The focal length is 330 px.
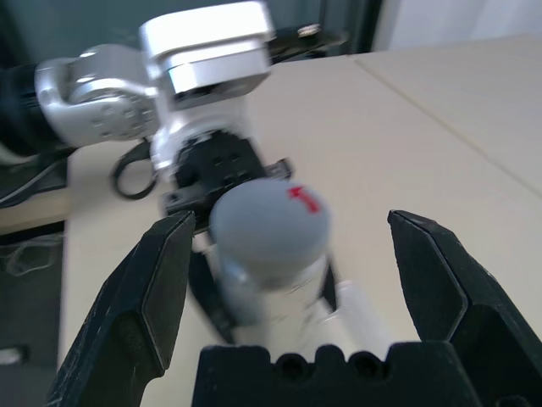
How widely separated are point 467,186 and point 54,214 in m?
1.422

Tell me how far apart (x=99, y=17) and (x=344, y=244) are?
1319 millimetres

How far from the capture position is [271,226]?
13.2 centimetres

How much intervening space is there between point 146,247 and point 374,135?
1.814 feet

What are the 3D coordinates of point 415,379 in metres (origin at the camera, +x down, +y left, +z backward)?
(0.030, -0.025, -0.056)

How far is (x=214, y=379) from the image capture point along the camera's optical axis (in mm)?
58

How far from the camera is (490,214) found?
1.465 feet

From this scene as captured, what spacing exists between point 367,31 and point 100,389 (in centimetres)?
203.3

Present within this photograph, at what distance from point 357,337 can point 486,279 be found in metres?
0.260

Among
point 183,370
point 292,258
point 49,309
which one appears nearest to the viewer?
point 292,258

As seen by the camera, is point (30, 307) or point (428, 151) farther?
point (30, 307)

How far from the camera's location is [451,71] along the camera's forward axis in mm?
812

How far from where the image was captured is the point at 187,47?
0.158 meters

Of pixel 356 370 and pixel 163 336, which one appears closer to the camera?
pixel 356 370

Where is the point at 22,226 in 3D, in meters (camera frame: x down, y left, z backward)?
(0.092, 0.926, -1.260)

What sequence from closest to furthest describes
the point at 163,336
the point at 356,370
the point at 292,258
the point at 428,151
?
the point at 356,370, the point at 163,336, the point at 292,258, the point at 428,151

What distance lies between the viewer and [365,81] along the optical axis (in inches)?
29.55

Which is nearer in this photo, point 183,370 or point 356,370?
point 356,370

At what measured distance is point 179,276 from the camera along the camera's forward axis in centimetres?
10.3

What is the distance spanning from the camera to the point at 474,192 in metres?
0.478

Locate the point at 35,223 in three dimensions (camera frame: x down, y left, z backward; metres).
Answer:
(0.080, 0.898, -1.290)

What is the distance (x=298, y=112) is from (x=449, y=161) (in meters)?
0.276

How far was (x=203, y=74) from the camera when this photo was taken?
16.3cm
